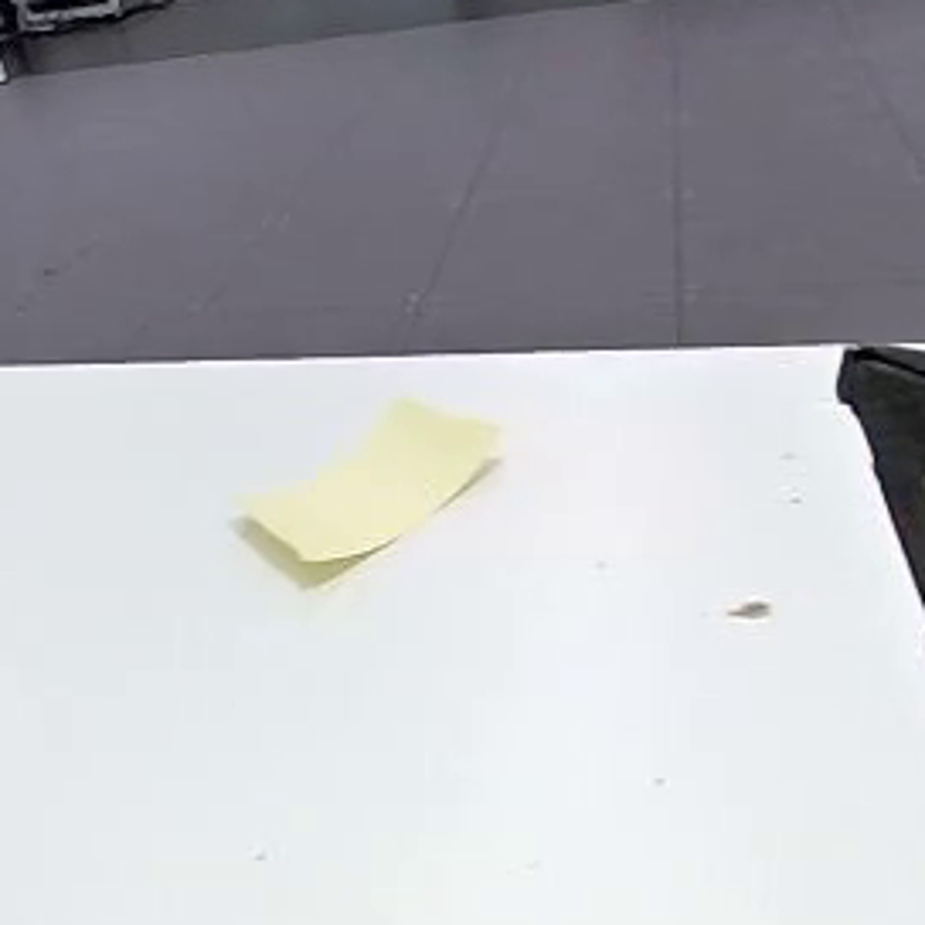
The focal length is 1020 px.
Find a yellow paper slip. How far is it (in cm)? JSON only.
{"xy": [365, 481], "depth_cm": 35.7}
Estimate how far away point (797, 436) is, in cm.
33.3
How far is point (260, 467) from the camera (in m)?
0.379
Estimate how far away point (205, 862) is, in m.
0.246
